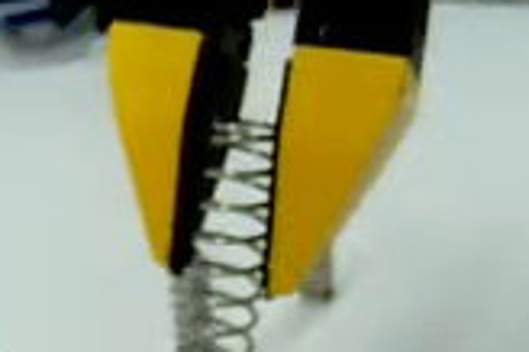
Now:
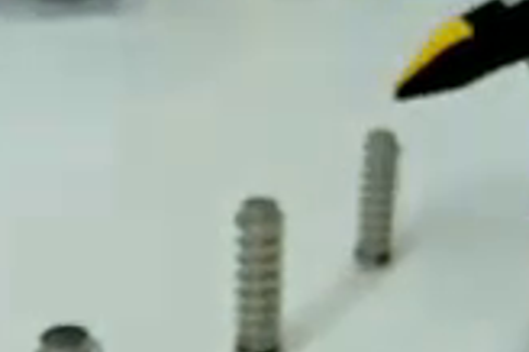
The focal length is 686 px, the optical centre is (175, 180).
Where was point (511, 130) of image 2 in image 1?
[469, 155]
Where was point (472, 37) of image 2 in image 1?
moved
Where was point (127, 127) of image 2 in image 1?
[94, 175]
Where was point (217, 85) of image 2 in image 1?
hidden
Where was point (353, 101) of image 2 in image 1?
hidden
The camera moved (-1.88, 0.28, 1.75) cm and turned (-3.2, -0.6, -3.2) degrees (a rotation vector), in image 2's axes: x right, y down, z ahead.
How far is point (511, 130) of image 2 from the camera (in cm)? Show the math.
In image 1: (469, 155)
Lens distortion: too large to triangulate
Depth ≈ 44.9 cm
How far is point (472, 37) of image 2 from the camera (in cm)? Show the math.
In image 1: it moved, so can't triangulate
Depth ≈ 27.0 cm
